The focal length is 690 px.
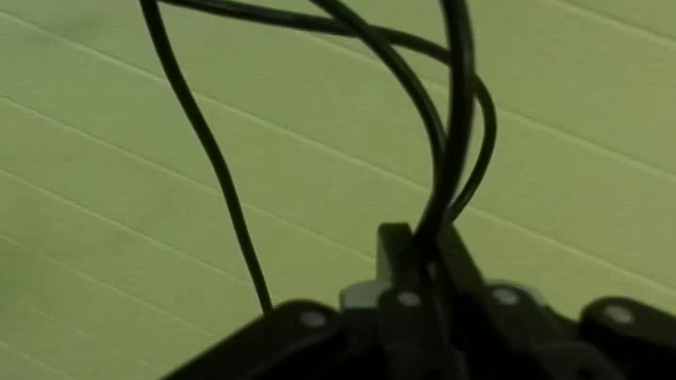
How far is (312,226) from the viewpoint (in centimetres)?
59.9

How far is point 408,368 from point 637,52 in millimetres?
423

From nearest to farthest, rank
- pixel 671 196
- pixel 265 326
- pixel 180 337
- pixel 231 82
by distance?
pixel 265 326, pixel 671 196, pixel 231 82, pixel 180 337

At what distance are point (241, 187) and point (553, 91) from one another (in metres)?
0.267

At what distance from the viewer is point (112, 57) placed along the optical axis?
56.5 cm

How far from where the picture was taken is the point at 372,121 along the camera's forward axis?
53.9 centimetres

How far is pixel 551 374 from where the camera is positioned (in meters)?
0.099

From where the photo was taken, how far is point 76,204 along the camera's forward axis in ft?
2.157

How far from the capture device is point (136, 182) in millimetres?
626

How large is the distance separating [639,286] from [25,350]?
25.41 inches

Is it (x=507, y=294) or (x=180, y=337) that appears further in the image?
(x=180, y=337)

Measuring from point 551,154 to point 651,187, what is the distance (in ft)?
0.234

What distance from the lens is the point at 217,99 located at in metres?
0.563

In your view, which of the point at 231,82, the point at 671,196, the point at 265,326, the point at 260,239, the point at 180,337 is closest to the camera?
the point at 265,326

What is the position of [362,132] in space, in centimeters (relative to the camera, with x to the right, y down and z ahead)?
(1.9, -4.6, 54.4)

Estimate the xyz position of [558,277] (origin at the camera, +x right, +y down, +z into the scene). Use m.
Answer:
(0.172, 0.068, 0.554)

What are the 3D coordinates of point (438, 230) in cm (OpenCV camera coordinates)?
(2.3, 0.9, 16.0)

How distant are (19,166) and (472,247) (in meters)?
0.432

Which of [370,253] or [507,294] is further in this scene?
[370,253]

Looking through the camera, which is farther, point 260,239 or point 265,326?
point 260,239

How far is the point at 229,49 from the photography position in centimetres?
54.1

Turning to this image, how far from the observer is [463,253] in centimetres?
15.1
